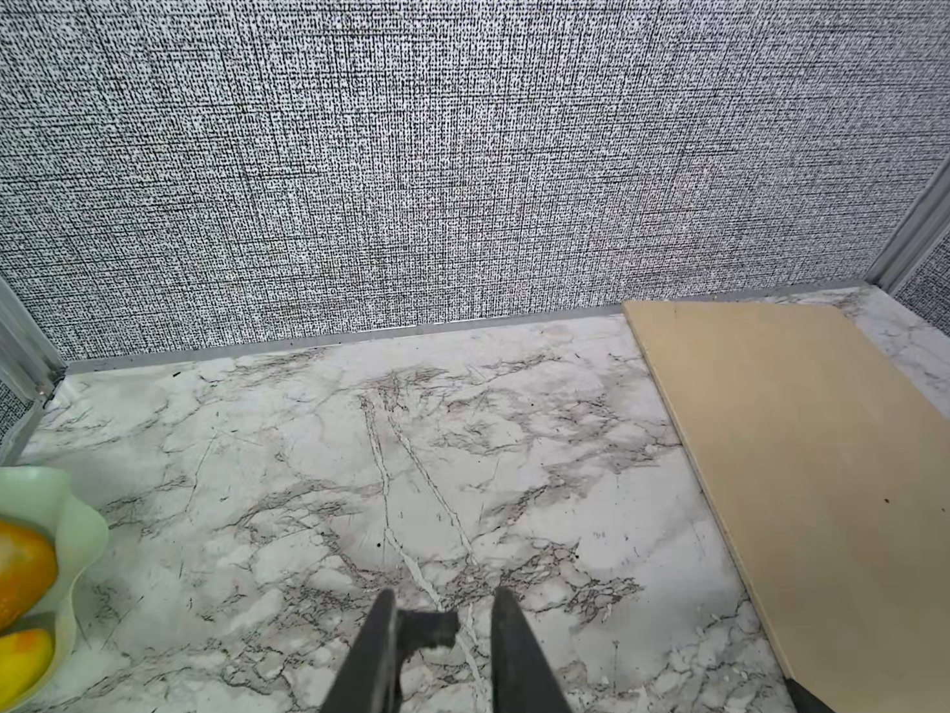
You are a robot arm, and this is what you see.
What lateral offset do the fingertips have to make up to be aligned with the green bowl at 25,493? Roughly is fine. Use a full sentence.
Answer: For the fingers to line up with the green bowl at 25,493, the hand should shift 0.32 m to the left.
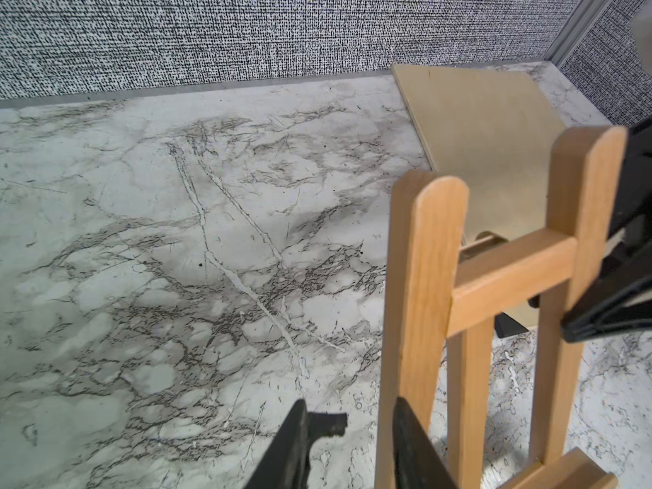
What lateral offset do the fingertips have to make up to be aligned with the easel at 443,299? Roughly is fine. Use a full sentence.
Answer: For the fingers to line up with the easel at 443,299, the hand should shift 0.03 m to the right.
